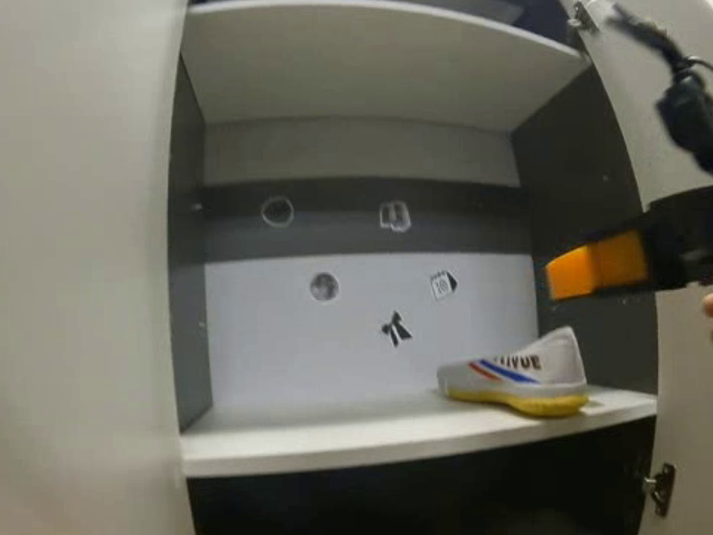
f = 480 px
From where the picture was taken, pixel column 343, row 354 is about 57.1 centimeters away.
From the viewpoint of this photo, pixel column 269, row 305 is 57.3 centimeters away.
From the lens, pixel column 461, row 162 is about 64.2 centimeters away.
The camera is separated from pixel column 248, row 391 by 54.7 centimeters.
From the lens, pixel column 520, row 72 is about 54.3 centimeters away.
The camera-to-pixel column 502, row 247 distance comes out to 61.8 centimeters.
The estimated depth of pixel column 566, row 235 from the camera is 55.5 centimeters.
